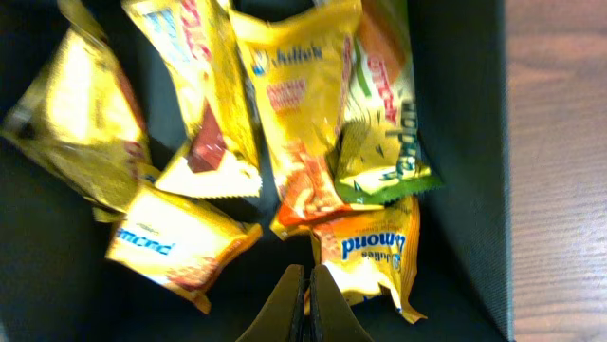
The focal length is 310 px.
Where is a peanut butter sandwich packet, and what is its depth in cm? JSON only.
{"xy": [74, 124], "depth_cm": 13.9}
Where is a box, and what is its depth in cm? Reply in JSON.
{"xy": [74, 297], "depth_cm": 14.9}
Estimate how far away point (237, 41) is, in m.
0.150
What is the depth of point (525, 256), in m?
0.203
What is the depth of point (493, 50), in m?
0.102
